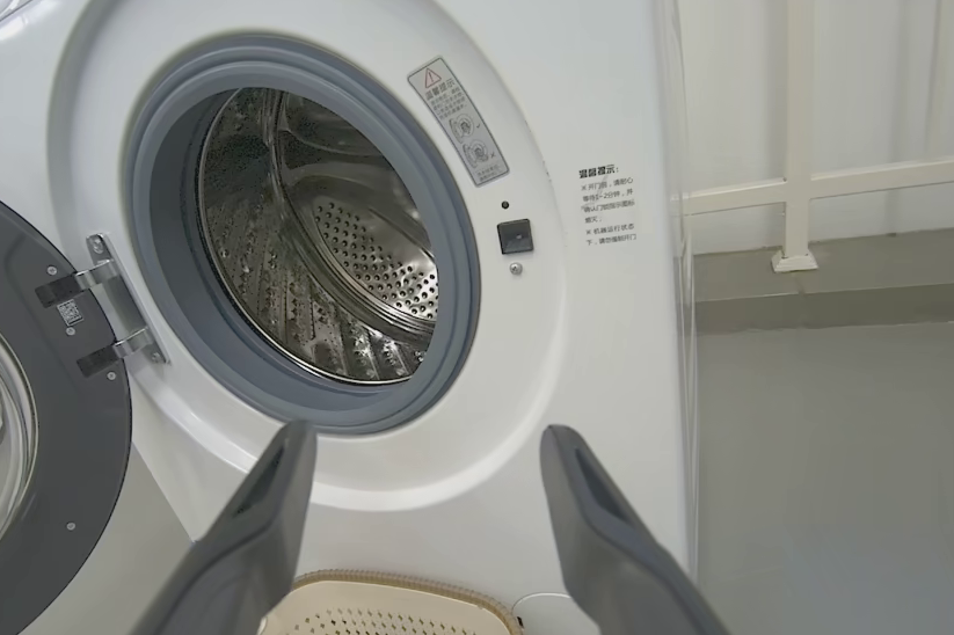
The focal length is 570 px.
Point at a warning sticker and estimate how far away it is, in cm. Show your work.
Location: (458, 122)
Edges: (424, 66), (497, 179)
Apparent size = √((497 − 424)² + (179 − 66)²) = 135 px
Actual size ≈ 8.0 cm
Depth = focal length × actual size / apparent size = 570 × 8.0 / 135 = 33.8 cm
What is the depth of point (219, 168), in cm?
57.7
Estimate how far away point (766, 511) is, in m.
0.679
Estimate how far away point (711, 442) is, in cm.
80.6
